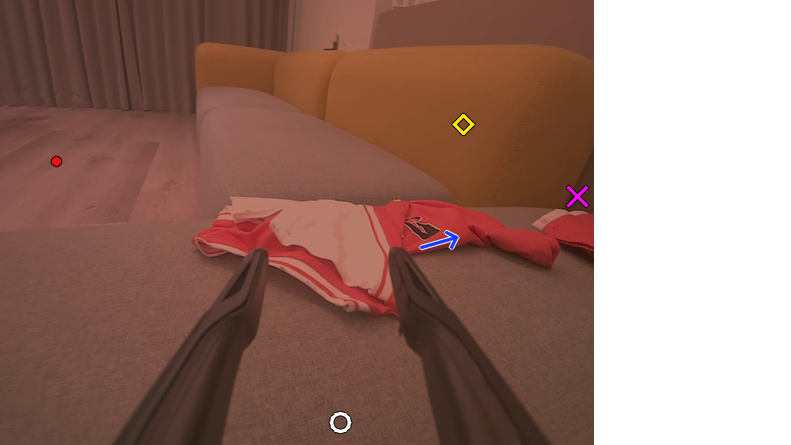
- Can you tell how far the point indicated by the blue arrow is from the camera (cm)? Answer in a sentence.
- I'd estimate 31.9 centimeters.
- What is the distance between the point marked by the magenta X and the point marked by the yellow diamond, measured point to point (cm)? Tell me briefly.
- Close to 36.6 centimeters.
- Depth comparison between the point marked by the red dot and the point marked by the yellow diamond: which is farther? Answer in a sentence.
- It's the point marked by the red dot.
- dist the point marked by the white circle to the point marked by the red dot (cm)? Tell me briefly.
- Close to 198.6 centimeters.
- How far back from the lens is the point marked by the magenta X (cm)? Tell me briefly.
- 70.8 centimeters.
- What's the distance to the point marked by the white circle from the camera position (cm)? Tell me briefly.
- Maybe 15.7 centimeters.
